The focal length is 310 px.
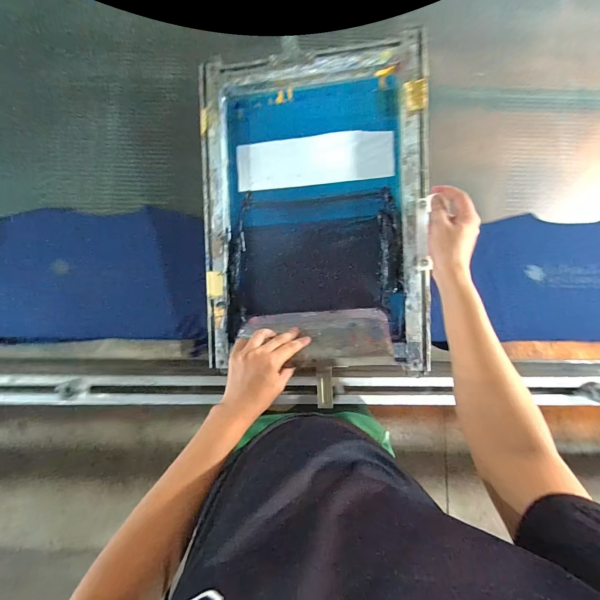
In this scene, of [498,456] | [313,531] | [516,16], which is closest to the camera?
[313,531]

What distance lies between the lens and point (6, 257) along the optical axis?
647mm

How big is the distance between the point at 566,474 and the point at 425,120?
519 mm

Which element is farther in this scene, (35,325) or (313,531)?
(35,325)

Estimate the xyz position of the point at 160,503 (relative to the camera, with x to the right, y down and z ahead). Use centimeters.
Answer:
(-15.7, 22.9, 35.0)

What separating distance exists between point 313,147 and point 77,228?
21.47 inches

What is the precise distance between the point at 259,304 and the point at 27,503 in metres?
1.757

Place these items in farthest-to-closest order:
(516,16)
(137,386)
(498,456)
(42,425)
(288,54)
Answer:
(42,425) → (516,16) → (137,386) → (288,54) → (498,456)

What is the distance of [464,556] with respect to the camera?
8.10 inches

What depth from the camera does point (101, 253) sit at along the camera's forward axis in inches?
28.11

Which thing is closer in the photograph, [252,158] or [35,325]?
[252,158]

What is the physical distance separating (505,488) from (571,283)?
0.546 metres

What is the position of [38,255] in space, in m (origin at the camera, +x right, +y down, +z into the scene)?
(-0.563, -0.095, 0.670)

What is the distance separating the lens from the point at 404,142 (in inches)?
20.83

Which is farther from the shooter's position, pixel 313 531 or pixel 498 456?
pixel 498 456

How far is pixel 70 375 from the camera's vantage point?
0.579m

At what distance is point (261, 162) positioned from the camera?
59.1 cm

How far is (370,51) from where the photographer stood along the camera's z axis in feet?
1.733

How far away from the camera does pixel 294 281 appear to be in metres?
0.595

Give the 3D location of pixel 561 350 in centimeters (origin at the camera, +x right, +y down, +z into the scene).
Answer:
(127.7, 24.7, 151.9)

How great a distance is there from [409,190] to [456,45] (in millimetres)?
584

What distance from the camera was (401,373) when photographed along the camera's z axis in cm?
56.2

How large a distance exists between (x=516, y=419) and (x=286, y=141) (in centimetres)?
55.7
